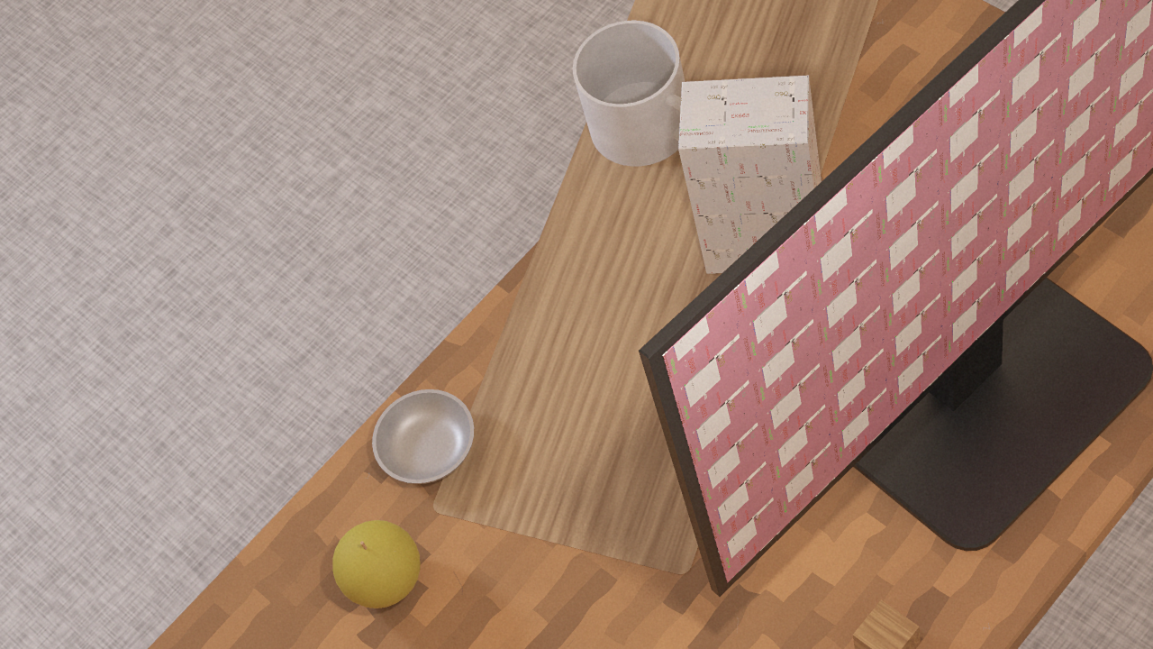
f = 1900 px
(1) How far do you reckon the box at (x=745, y=159) is from the bowl at (x=423, y=436)? Don't use digits.
Solution: thirty-five centimetres
(2) Checking: how far is the spot at (x=574, y=175) from my camera right now? Don't use digits.
Solution: one hundred sixty-three centimetres
(3) What's the camera depth reading for the spot at (x=512, y=236)? Don't use digits.
Solution: two hundred thirty-five centimetres
(4) Now determine: the bowl at (x=423, y=436) or the monitor at (x=924, y=301), which is farther from the camera?
Solution: the bowl
